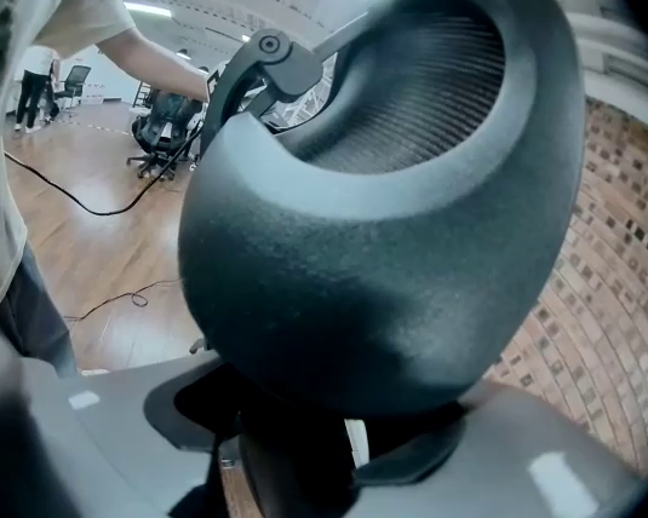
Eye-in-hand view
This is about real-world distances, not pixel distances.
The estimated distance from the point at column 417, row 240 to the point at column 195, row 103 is 2.46 meters.
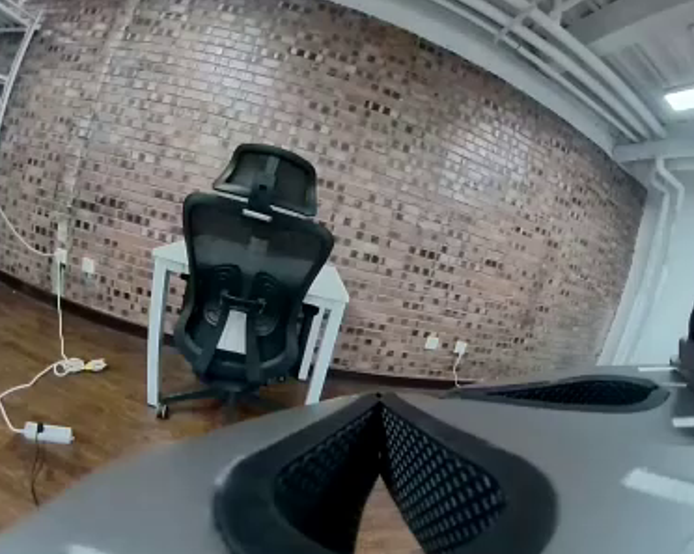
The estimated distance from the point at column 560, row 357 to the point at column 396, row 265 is 1.93 meters.
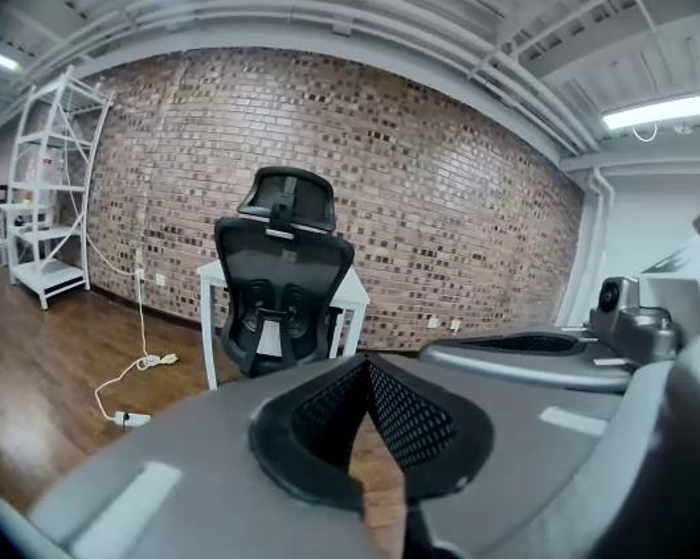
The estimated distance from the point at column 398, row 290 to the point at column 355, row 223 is 0.62 meters.
